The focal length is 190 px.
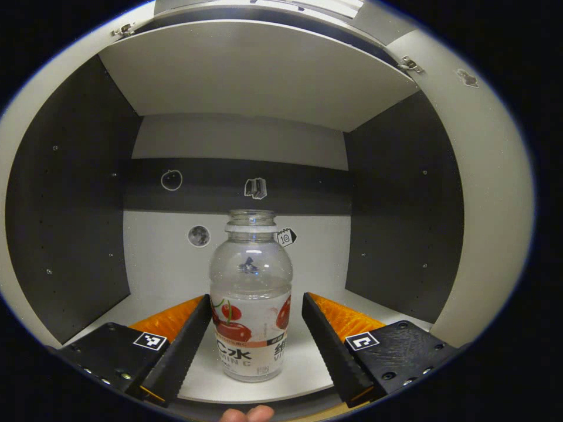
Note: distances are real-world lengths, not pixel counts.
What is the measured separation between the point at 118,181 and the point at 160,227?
130 millimetres

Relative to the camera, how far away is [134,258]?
0.877 ft

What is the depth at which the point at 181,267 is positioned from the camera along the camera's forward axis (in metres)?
0.297

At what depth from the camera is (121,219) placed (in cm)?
25.4

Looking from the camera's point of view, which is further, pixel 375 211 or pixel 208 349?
pixel 375 211

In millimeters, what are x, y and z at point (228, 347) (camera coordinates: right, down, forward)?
(-36, 119, 103)

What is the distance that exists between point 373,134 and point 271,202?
0.268 metres

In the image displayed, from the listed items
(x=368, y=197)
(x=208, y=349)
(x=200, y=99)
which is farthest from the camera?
(x=368, y=197)

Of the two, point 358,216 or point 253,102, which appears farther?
point 358,216

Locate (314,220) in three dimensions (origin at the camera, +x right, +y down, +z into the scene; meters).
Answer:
(0.068, 0.022, 0.378)

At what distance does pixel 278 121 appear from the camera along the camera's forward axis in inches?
14.45

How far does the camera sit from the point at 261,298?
0.107m

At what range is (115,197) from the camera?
23.1 centimetres

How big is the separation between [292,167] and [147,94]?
0.336m

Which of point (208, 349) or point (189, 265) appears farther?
point (189, 265)

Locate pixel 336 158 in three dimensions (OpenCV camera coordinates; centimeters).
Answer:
(13.1, -13.6, 40.6)

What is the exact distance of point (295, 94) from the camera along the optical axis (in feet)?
0.898

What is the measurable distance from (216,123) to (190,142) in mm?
70

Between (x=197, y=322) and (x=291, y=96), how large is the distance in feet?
1.253

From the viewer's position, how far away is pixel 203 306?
0.121 metres

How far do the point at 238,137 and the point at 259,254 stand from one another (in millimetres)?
305

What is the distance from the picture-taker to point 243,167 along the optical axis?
338 mm

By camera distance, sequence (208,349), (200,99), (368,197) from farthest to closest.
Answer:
(368,197), (200,99), (208,349)
